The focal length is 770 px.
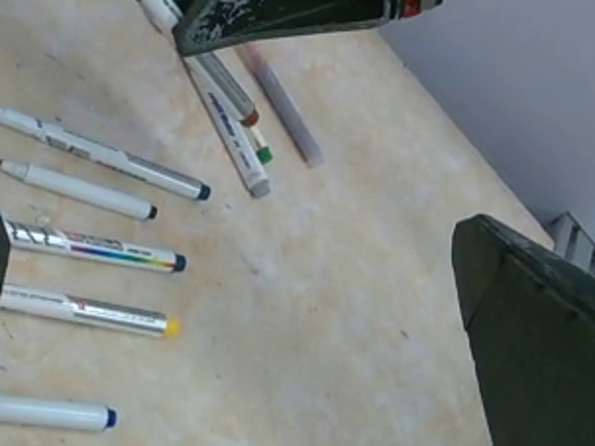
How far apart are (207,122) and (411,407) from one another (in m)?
0.205

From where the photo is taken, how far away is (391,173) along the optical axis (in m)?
0.590

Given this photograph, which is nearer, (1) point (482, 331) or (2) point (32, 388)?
(1) point (482, 331)

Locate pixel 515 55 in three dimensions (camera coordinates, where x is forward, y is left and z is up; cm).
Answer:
(73.1, -20.5, 15.8)

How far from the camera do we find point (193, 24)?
26.5 centimetres

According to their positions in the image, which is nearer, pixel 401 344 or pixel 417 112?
pixel 401 344

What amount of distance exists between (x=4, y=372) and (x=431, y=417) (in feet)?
0.864

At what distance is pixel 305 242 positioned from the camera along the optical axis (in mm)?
472

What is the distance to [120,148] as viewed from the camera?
40.2 centimetres

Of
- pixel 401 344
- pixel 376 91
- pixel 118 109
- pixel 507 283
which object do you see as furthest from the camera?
pixel 376 91

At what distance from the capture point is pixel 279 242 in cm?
45.5

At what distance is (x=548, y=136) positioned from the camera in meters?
0.754

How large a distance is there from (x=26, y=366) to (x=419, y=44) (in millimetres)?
561

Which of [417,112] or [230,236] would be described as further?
[417,112]

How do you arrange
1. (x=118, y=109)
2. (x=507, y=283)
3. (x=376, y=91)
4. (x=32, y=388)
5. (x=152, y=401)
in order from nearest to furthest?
(x=507, y=283), (x=32, y=388), (x=152, y=401), (x=118, y=109), (x=376, y=91)

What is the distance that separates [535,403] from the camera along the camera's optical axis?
0.115m

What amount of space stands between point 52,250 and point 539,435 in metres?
0.262

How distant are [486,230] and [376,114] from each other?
49.9 centimetres

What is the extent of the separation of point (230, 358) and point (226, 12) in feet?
0.598

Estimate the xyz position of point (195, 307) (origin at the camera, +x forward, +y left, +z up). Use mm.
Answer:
(383, 51, -41)

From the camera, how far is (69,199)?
360mm

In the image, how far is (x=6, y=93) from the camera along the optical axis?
36.4 centimetres

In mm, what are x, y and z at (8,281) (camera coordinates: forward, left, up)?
(316, 121, -25)
